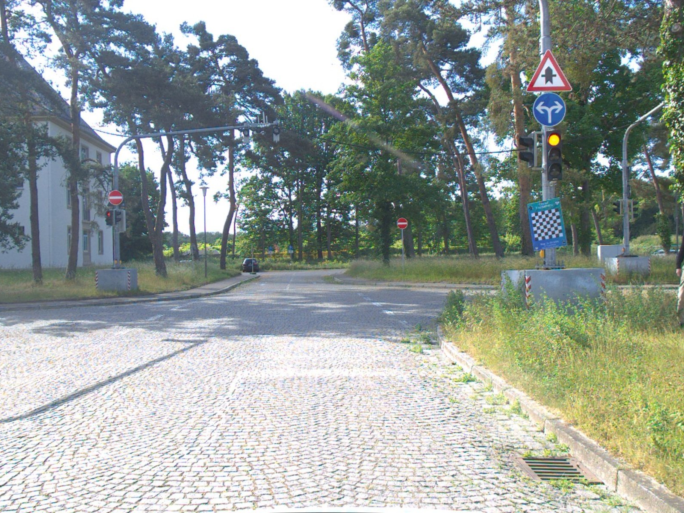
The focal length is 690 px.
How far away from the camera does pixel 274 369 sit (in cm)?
940

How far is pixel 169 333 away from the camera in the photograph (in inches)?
566

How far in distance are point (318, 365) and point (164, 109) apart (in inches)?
998

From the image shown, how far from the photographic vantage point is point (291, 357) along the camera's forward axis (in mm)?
10490

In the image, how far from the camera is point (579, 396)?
6466 millimetres

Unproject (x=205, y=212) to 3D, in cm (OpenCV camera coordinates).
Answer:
(-822, -252, 4140)

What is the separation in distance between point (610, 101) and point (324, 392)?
38312 mm

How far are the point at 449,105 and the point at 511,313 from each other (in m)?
34.6

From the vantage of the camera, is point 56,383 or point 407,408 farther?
point 56,383

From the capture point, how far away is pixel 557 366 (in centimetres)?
785

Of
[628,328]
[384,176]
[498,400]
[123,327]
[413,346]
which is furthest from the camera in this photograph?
[384,176]

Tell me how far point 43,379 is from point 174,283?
79.8 feet

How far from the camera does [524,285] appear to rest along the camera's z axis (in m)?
12.3

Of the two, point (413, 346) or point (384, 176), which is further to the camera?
point (384, 176)

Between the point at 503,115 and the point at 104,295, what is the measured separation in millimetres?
20202

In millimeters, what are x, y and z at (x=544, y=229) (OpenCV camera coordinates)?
(13330, -1706, 45734)

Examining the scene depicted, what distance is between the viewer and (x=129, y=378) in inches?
354

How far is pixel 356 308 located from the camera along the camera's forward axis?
1971 centimetres

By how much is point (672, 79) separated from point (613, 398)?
31.3 feet

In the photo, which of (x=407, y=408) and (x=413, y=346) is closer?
(x=407, y=408)

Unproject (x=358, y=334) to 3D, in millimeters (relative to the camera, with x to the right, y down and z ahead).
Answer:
(314, 1430, 13343)

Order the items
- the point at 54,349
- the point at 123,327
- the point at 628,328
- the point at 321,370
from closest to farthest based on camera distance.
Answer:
the point at 628,328 → the point at 321,370 → the point at 54,349 → the point at 123,327

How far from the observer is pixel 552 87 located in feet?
41.6
